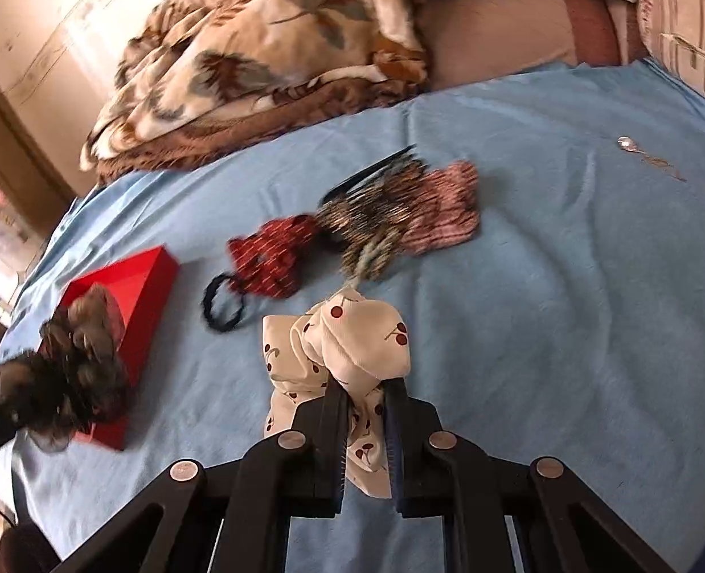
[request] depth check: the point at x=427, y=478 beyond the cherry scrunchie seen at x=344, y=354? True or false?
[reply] False
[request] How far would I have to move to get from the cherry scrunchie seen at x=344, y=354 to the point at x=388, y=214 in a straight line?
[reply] 17.5 cm
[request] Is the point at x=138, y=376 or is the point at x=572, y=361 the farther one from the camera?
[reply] The point at x=138, y=376
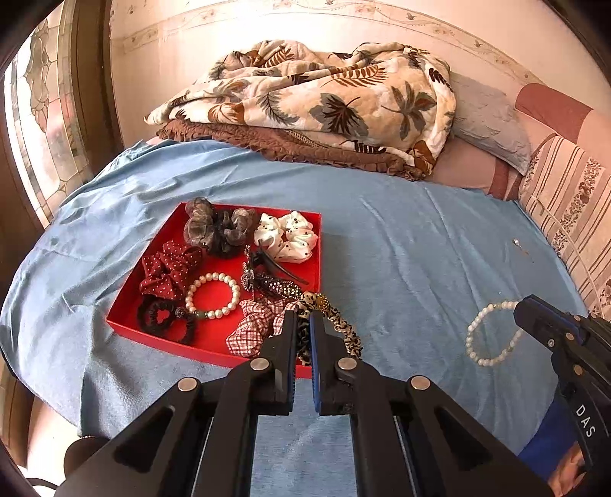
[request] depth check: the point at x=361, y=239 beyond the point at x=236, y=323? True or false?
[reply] True
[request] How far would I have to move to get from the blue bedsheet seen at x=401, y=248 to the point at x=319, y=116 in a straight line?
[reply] 35.4 cm
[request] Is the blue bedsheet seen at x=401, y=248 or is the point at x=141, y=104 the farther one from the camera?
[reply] The point at x=141, y=104
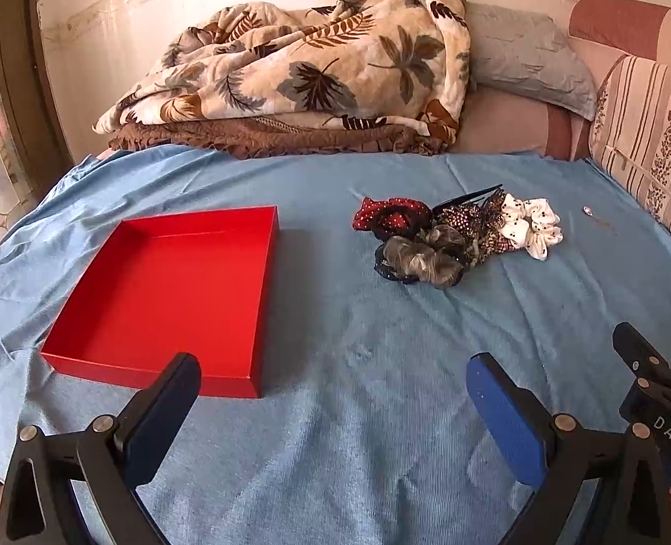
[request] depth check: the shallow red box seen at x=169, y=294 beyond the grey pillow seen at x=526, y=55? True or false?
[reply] False
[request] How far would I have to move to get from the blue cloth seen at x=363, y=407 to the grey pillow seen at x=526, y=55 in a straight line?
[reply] 73.2 cm
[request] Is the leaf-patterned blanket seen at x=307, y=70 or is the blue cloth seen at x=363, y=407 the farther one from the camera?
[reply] The leaf-patterned blanket
